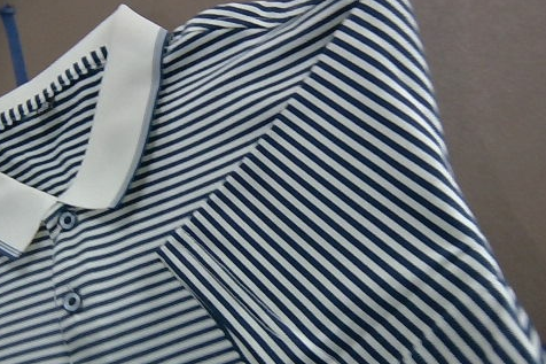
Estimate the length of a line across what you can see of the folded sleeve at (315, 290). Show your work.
Real span ≈ 12.1 cm
Edge pixels: (223, 328), (477, 225)
Span in pixels = √((477 − 223)² + (328 − 225)²) = 274 px
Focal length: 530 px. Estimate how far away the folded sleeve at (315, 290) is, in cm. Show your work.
Distance = focal length × real span ÷ span in pixels = 530 × 12.1 ÷ 274 = 23.4 cm
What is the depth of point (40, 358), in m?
0.304
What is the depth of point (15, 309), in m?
0.322
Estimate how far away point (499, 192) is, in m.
0.225
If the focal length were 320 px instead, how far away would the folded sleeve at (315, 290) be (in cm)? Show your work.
Distance = focal length × real span ÷ span in pixels = 320 × 12.1 ÷ 274 = 14.1 cm
